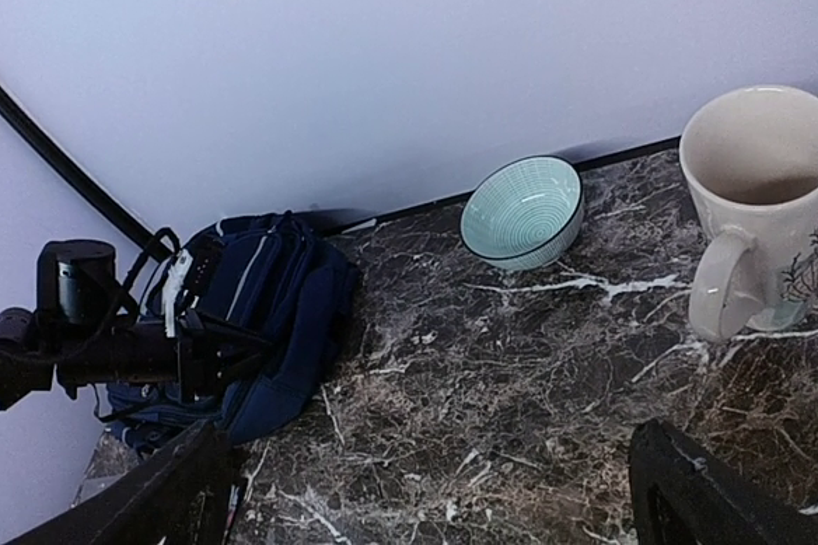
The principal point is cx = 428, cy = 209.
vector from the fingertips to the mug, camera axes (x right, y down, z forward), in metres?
(0.147, -0.052, 0.087)
